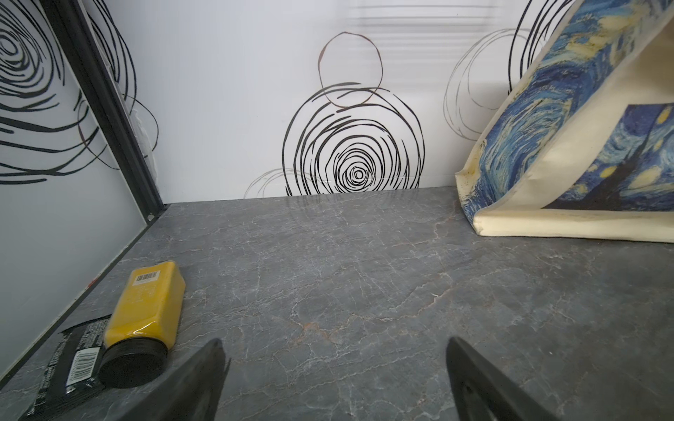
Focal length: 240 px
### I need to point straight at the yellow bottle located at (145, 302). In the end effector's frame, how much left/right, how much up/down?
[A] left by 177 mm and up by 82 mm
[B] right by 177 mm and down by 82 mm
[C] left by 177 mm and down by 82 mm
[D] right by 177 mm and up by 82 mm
[C]

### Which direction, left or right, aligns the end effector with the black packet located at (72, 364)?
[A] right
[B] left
[B]

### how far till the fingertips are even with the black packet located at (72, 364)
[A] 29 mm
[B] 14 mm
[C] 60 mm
[C]

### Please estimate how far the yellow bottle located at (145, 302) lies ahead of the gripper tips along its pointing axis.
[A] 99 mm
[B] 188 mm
[A]

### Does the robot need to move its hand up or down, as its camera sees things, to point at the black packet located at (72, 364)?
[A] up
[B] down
[B]

